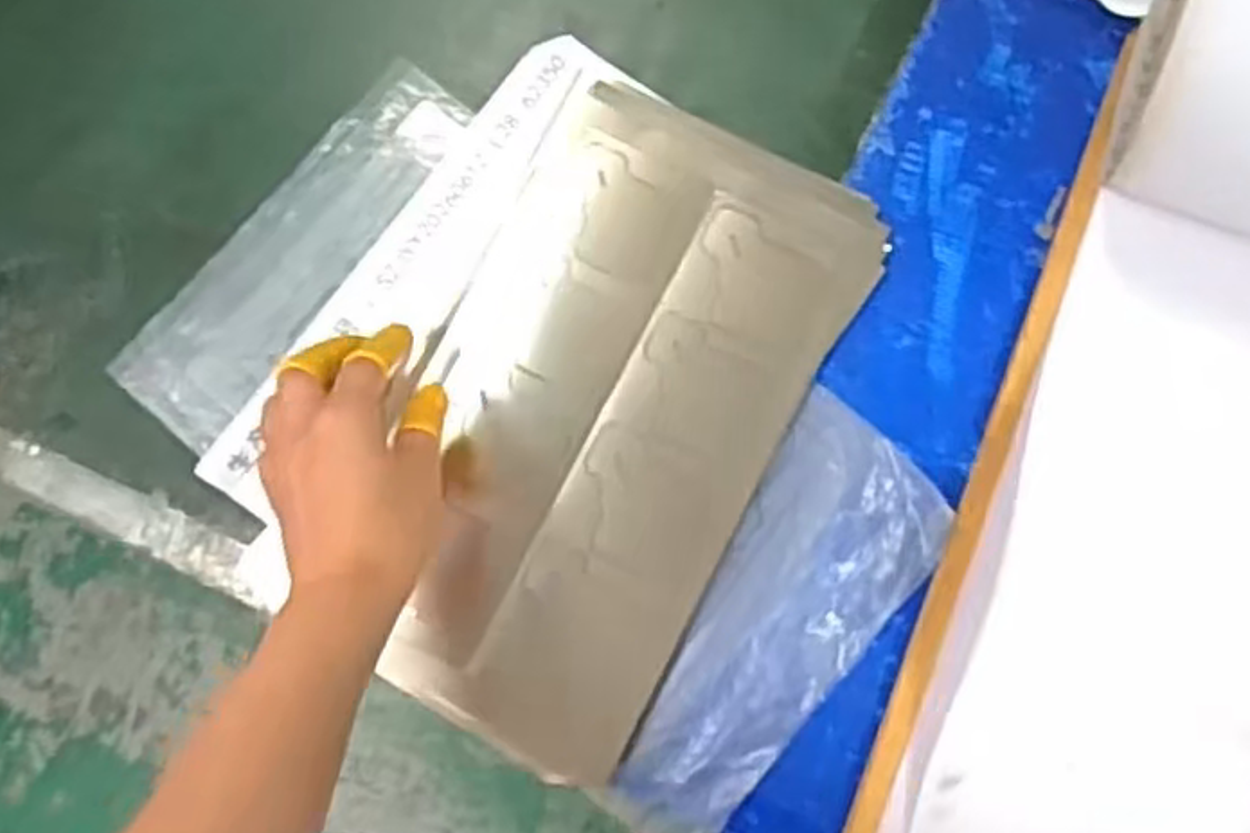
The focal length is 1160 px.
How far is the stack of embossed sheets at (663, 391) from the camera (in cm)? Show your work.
Edges: (743, 142), (441, 712)
Actual span ≈ 32.4 cm
Span in the image = √((743 - 441)² + (712 - 142)²) = 645 px
Distance from the camera = focal length × actual span / span in the image = 1160 × 32.4 / 645 = 58.3 cm
